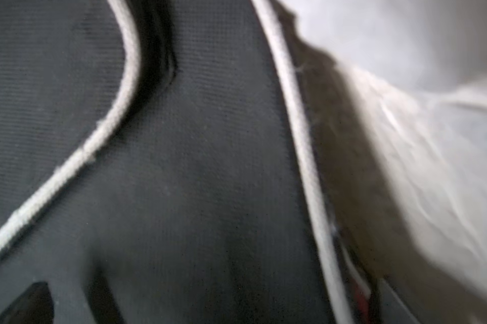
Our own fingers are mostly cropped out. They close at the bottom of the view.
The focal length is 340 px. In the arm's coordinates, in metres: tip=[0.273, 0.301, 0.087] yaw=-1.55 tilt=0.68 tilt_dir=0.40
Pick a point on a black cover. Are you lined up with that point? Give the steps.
Black cover: at (80, 140)
Where the gripper would land if lowered straight down: (201, 304)
Offset right in the picture ≈ -0.033 m
Offset up in the picture ≈ 0.044 m
Picture right, in the arm's axes = (cos(yaw), sin(yaw)) = (cos(-1.55), sin(-1.55)) = (0.021, -1.000)
Picture up, in the arm's axes = (-sin(yaw), cos(yaw)) = (1.000, 0.021)
Move = offset right × picture right + offset up × picture up = -0.033 × (0.021, -1.000) + 0.044 × (1.000, 0.021) = (0.043, 0.034) m
Target = tip + move = (0.273, 0.301) + (0.043, 0.034) = (0.316, 0.335) m
Length of the move = √(0.043² + 0.034²) = 0.055 m
Lined up (within 0.02 m)? 0.055 ≥ 0.02, so no
